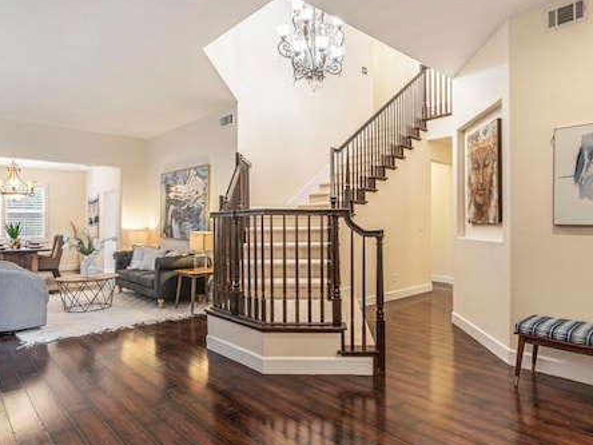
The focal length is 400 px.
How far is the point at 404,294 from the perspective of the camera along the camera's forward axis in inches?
253

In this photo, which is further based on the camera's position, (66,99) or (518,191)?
(66,99)

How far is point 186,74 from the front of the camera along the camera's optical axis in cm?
520

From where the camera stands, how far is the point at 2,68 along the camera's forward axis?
16.4 feet

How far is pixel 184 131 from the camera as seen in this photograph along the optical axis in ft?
25.0

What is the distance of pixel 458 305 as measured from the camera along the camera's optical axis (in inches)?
191

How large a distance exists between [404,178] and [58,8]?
16.2 ft

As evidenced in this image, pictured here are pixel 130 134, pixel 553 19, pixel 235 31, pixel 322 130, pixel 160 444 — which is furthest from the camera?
pixel 130 134

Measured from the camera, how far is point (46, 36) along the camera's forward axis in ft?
13.6

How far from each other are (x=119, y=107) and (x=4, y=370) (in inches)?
172

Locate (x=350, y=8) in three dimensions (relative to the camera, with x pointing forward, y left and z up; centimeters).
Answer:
(343, -48, 189)

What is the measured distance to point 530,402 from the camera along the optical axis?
2787 mm

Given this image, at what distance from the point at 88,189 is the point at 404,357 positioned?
1081cm

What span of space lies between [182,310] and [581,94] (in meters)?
5.37

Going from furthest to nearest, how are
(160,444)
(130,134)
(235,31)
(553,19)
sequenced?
(130,134) > (235,31) > (553,19) > (160,444)

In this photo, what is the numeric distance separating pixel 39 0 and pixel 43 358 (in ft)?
10.6

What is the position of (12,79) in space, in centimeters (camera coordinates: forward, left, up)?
(536, 371, 188)

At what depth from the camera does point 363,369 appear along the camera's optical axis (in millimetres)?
3323

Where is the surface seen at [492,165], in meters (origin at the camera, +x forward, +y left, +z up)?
(3.91, -1.99, 0.58)

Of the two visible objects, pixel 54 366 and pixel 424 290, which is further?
pixel 424 290

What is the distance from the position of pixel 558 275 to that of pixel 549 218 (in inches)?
19.1

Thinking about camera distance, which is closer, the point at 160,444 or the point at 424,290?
the point at 160,444

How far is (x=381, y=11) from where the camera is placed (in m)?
3.46
